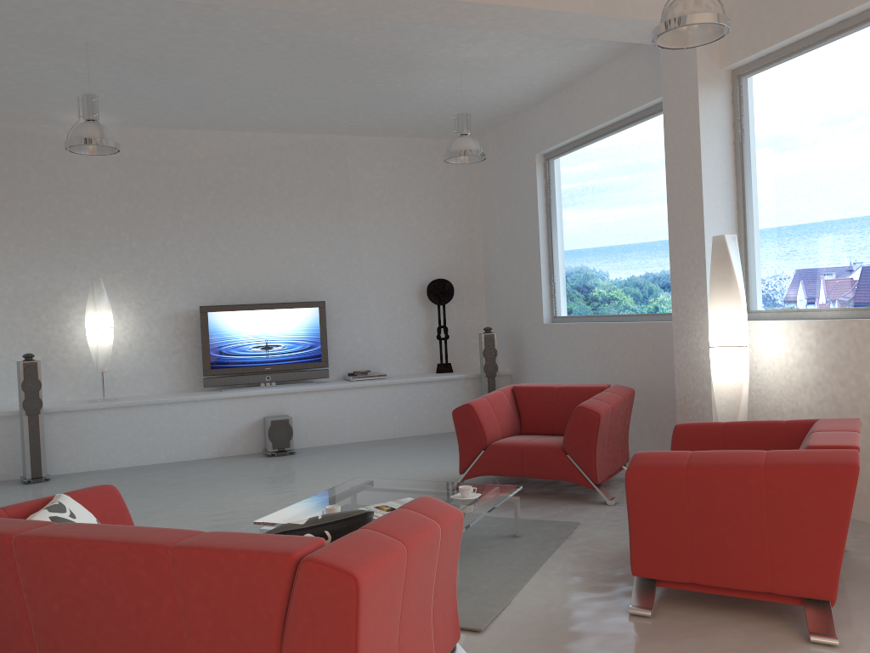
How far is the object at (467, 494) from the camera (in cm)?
431.2
